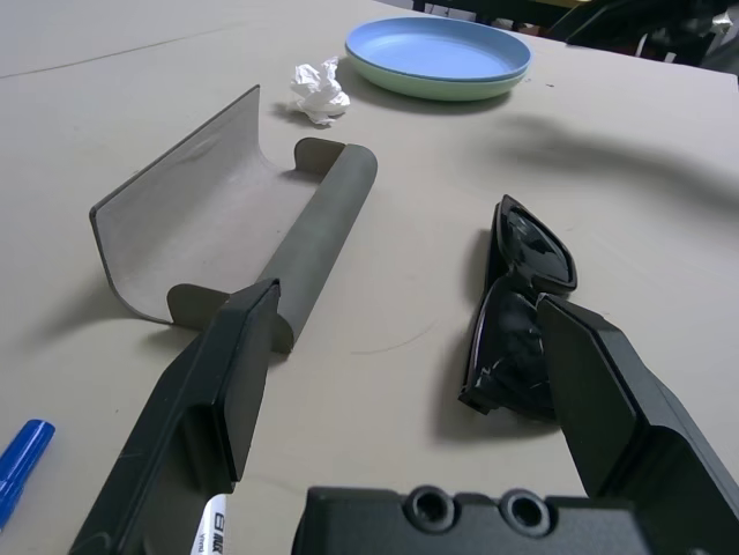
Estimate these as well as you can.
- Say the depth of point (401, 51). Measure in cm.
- About 50.7 centimeters.
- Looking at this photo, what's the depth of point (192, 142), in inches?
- About 9.0 inches.
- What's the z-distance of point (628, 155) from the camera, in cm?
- About 38.2 centimeters.
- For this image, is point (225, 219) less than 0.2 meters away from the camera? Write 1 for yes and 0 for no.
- 0
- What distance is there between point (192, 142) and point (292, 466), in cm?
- About 16.3 centimeters.
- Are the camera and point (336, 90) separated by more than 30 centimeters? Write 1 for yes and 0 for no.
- 1
